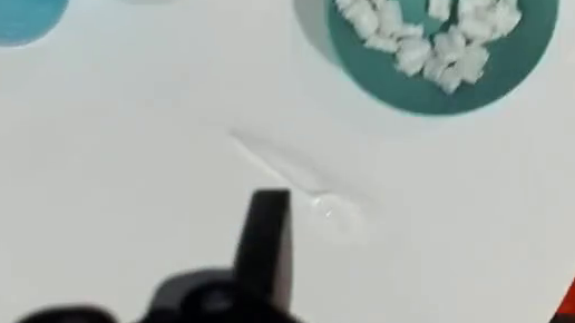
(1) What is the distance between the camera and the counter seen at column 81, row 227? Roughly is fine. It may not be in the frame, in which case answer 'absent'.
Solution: About 73 centimeters
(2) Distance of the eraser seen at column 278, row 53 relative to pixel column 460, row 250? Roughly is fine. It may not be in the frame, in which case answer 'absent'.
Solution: absent
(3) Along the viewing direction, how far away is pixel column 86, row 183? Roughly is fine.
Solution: About 71 centimeters
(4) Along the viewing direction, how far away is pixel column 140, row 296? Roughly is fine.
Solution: About 77 centimeters
